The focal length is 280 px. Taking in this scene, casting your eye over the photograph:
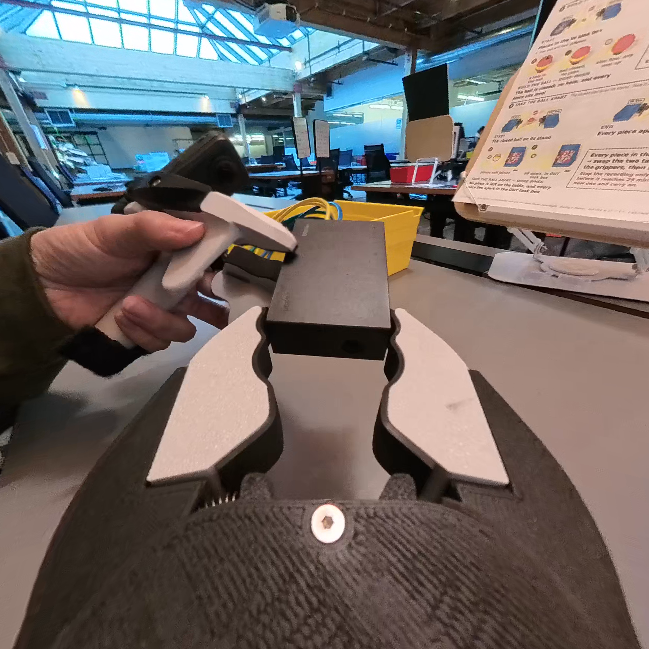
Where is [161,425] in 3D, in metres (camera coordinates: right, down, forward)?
(-0.042, 0.026, 0.072)

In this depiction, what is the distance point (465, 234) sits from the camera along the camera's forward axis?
224.8 cm

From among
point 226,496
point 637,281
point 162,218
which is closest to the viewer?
point 226,496

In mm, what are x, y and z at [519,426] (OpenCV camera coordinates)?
(50, 26, 72)

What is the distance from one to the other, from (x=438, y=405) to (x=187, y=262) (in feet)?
0.456

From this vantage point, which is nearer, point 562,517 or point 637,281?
point 562,517

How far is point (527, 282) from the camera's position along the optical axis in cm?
42.1

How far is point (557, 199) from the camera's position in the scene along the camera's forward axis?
35.0 centimetres

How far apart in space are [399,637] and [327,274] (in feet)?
0.386

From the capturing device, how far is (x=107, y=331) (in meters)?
0.188

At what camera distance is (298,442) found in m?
0.206

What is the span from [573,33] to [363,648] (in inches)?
24.90

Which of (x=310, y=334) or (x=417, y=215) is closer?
(x=310, y=334)

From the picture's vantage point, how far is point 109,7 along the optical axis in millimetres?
4641

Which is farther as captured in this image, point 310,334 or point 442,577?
point 310,334

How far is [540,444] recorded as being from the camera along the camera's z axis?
67 mm

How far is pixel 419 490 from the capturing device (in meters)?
0.068

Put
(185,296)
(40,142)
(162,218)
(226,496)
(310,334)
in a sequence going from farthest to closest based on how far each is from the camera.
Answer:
1. (40,142)
2. (185,296)
3. (162,218)
4. (310,334)
5. (226,496)

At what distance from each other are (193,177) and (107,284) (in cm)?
10.7

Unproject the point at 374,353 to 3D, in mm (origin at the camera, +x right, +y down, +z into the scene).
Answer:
(22, 12, 122)

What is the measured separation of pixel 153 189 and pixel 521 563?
0.208 meters

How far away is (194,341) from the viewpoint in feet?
1.099

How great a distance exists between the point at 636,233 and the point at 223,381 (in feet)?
1.378
